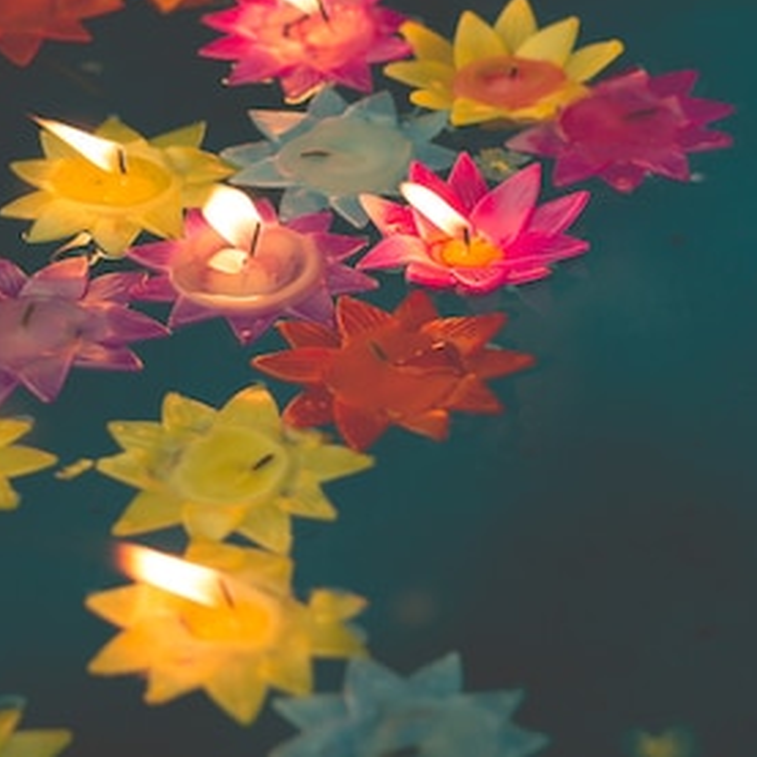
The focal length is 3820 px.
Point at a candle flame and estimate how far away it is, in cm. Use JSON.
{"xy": [173, 575], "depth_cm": 100.6}
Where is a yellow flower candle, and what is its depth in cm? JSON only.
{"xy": [219, 627], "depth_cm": 99.8}
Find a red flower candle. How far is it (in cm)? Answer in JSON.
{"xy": [304, 34], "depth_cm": 119.2}
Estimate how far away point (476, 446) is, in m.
1.051
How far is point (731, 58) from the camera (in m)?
1.172
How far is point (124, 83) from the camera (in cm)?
118.1
